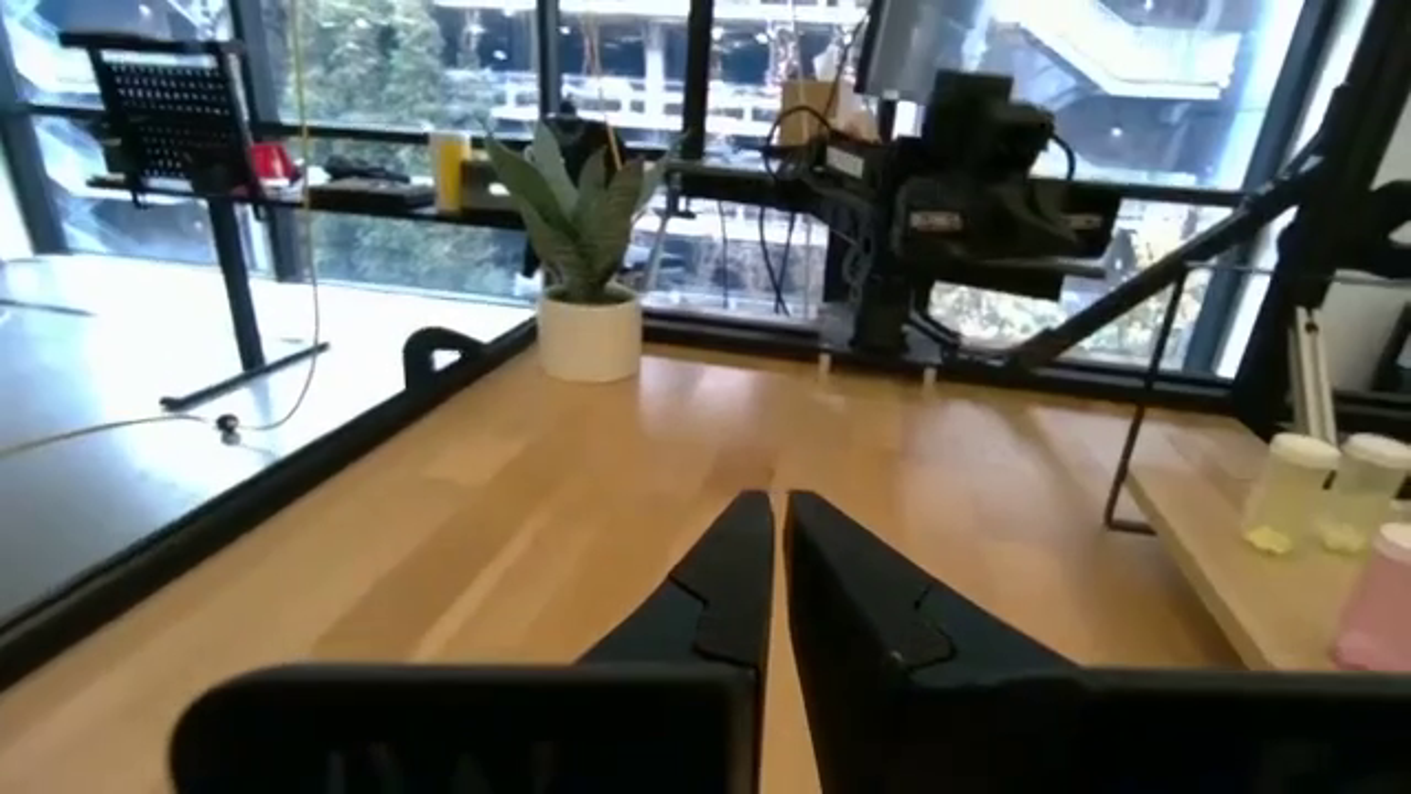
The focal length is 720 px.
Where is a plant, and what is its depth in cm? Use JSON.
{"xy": [580, 217], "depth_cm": 63.2}
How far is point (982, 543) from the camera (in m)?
0.458
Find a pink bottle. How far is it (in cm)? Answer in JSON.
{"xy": [1374, 636], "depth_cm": 29.5}
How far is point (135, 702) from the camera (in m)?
0.301
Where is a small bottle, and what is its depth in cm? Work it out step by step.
Location: (1301, 462)
Endpoints: (1266, 553), (1308, 437)
Size in pixels = √((1308 - 1266)² + (553 - 437)²) = 123 px
Real size ≈ 6.6 cm
Distance from the camera = focal length × real size / size in pixels = 720 × 6.6 / 123 = 38.6 cm
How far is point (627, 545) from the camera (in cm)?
43.3
